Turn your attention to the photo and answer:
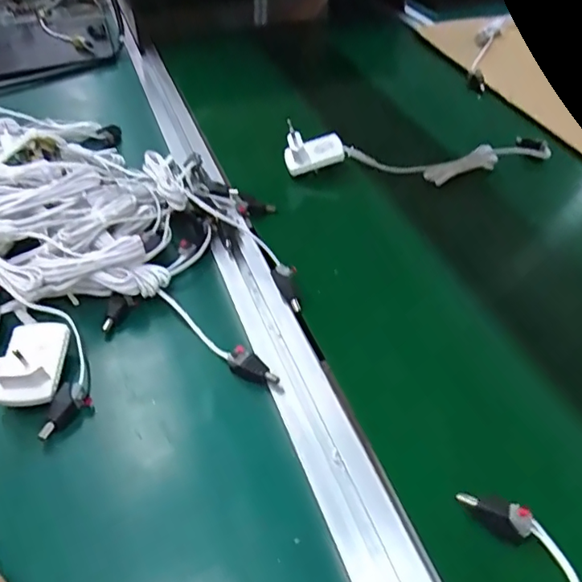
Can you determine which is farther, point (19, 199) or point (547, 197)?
point (547, 197)

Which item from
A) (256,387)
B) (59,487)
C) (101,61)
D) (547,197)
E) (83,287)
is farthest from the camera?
(101,61)

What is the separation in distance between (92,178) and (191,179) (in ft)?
0.40

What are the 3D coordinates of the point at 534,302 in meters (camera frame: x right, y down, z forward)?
(0.292, 0.014, 0.636)

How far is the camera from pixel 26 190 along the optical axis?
43.5 centimetres

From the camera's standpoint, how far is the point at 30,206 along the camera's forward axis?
428 millimetres

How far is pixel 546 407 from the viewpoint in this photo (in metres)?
0.64

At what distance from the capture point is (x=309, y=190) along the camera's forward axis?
575 mm

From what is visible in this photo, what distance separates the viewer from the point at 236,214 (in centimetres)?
49.8

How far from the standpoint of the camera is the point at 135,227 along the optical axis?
448 millimetres

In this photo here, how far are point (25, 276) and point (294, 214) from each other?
0.29 meters

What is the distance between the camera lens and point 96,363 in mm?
384

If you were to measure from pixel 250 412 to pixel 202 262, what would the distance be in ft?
0.50

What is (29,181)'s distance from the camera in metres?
0.44

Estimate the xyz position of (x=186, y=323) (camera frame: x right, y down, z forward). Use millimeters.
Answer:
(-81, 25, 410)

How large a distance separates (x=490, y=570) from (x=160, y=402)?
453 mm

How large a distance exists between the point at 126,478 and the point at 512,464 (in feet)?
1.61

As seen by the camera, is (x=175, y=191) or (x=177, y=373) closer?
(x=177, y=373)

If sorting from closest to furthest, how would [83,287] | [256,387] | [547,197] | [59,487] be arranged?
[59,487]
[256,387]
[83,287]
[547,197]

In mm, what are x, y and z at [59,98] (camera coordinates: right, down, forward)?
(-330, -275, 757)

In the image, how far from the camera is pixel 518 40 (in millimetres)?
845

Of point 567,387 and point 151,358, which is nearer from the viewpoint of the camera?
point 151,358

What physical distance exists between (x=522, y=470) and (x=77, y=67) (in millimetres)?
797
